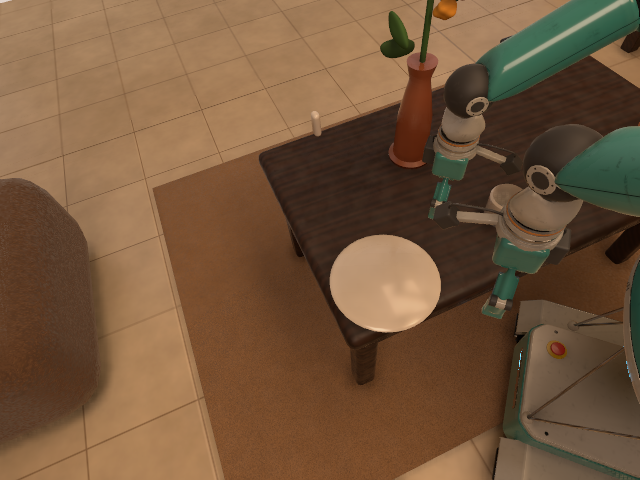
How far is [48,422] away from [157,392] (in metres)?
0.293

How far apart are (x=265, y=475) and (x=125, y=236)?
3.423 feet

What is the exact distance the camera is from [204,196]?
1693mm

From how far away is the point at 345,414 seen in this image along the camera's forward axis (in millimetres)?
1176

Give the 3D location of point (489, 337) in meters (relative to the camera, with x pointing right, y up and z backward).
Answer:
(0.529, -0.304, -1.266)

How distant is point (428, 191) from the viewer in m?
1.006

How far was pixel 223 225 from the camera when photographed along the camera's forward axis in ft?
5.247

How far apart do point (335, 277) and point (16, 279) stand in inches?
33.71

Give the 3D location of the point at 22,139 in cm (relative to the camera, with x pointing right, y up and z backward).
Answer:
(-147.8, 49.9, -201.5)

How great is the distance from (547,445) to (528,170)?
821 mm

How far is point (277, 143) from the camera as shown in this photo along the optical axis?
6.058 feet

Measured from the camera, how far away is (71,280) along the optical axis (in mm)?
1261

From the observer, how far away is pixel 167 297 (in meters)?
1.449

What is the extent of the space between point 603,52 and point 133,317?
8.070ft

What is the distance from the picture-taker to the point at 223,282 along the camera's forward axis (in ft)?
4.775

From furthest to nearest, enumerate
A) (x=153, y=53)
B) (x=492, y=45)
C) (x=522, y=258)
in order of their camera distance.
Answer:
(x=153, y=53) > (x=492, y=45) > (x=522, y=258)

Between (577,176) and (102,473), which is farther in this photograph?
(102,473)

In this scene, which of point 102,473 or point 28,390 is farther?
point 102,473

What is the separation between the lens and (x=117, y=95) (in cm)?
215.5

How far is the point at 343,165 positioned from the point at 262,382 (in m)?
0.700

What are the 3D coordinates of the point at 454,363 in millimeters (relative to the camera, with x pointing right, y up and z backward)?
(408, -375, -1231)

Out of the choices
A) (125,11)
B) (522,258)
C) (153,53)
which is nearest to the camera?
(522,258)
